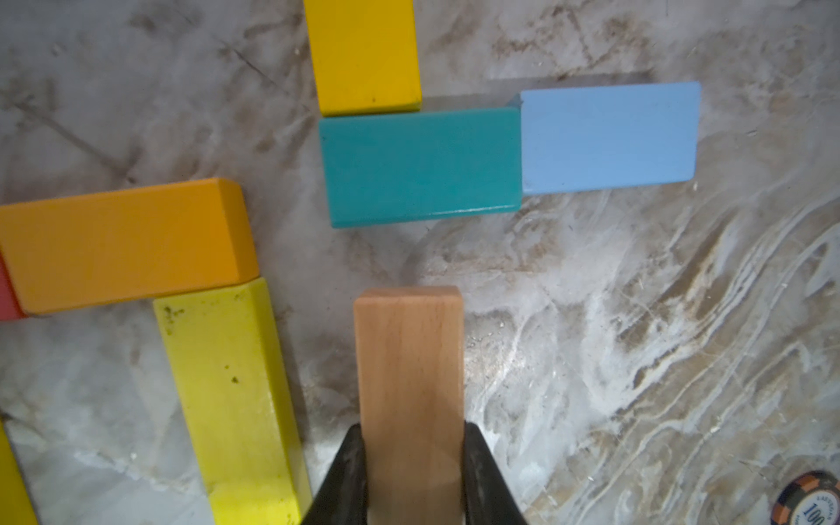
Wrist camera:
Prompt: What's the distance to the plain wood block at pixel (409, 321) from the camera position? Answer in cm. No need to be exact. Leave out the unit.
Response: 8

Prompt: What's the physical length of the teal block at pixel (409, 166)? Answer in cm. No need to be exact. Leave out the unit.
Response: 6

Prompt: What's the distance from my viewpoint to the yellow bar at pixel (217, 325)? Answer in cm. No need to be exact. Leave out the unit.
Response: 9

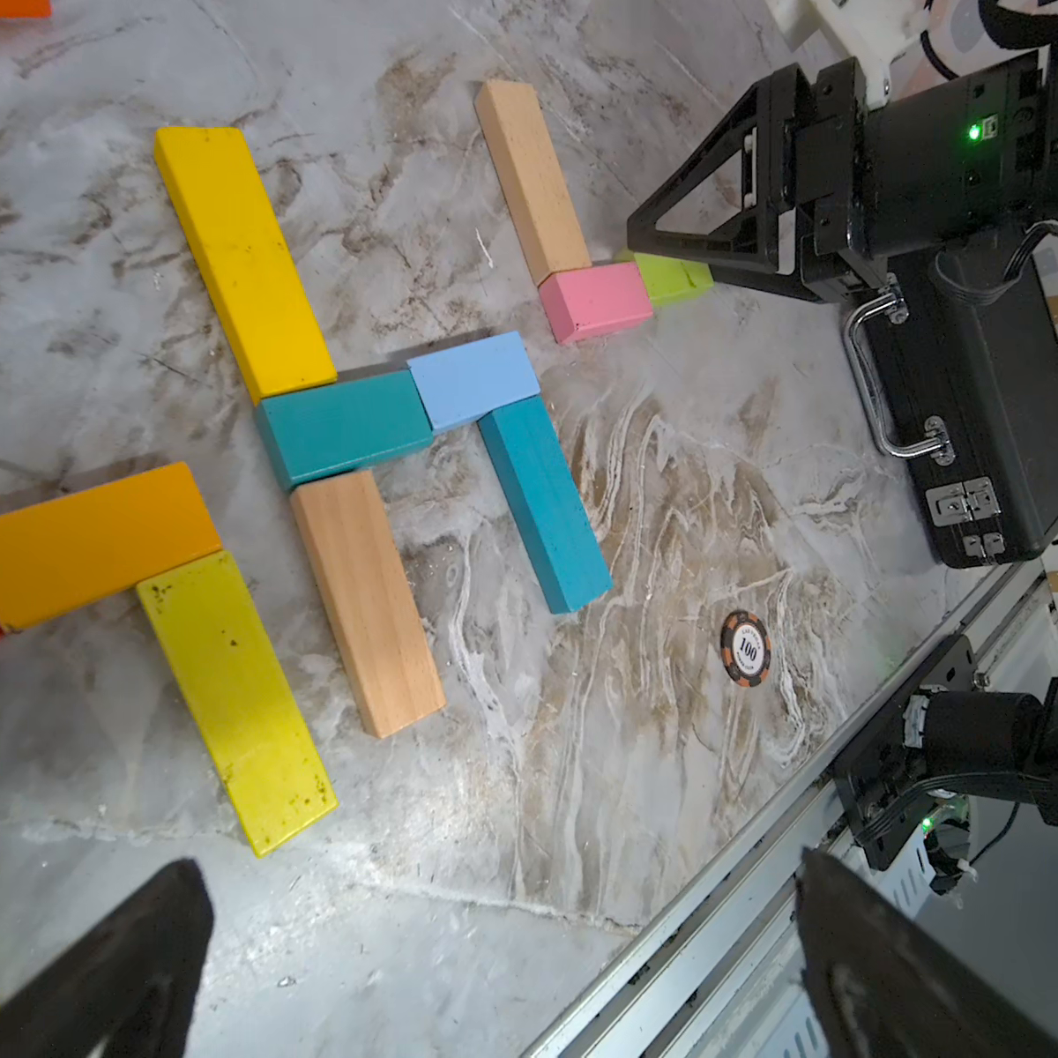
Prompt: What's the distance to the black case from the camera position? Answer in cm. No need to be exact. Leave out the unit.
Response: 42

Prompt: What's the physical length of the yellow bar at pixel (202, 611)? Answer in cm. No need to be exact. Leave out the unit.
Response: 9

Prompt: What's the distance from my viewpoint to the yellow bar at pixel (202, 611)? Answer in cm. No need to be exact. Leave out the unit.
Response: 19

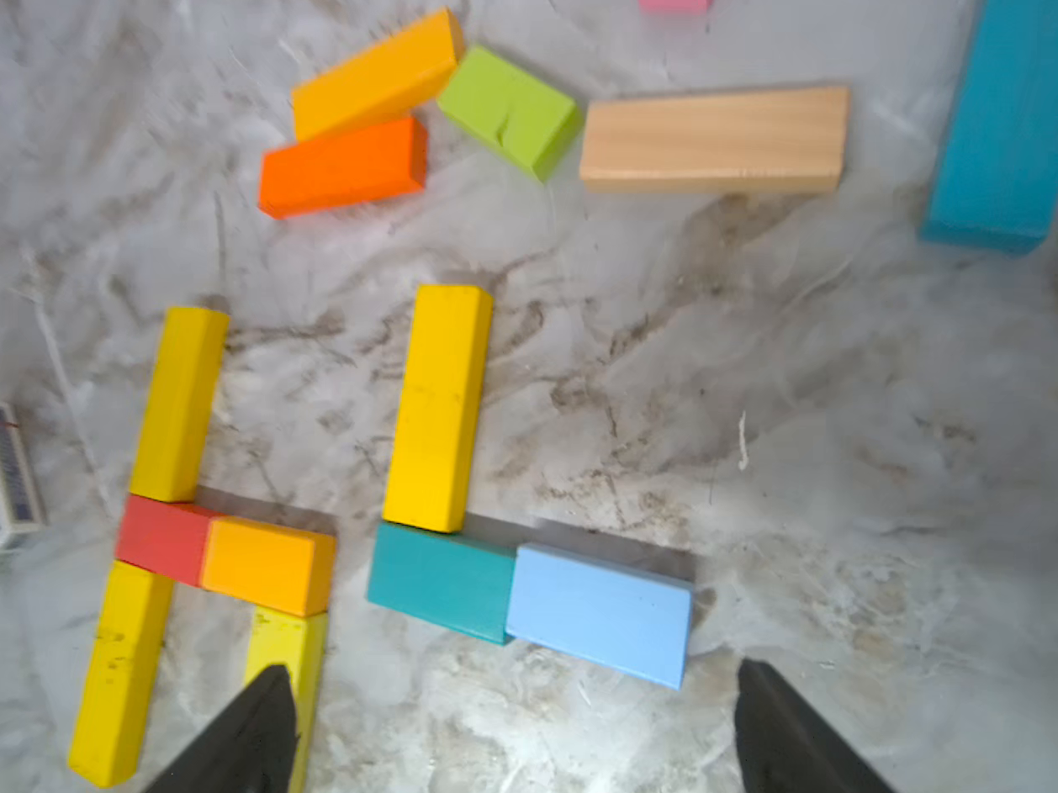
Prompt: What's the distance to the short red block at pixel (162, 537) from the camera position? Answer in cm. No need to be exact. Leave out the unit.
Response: 27

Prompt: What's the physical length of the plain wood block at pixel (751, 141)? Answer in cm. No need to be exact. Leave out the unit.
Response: 9

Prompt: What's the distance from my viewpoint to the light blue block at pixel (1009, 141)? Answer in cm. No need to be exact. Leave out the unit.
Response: 17

